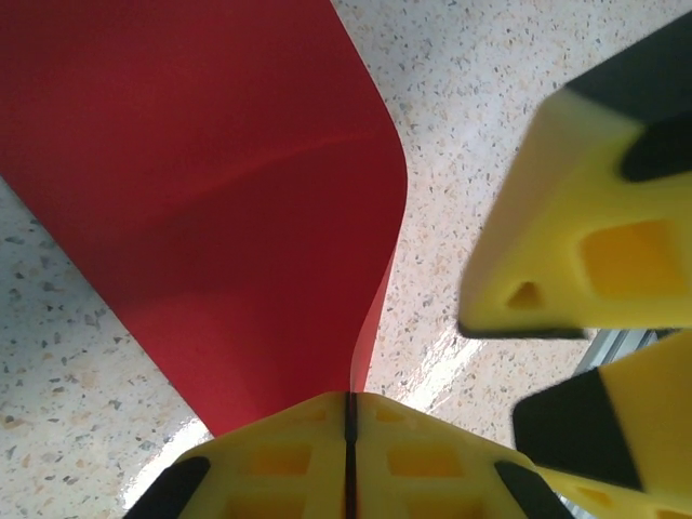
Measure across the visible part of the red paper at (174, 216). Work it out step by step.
Physical size: about 12.4 cm
Edge pixels: (37, 216), (401, 216)
Size in pixels = 401 - 37 = 364 px
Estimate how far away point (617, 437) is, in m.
0.08
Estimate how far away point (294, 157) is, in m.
0.14
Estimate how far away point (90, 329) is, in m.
0.12
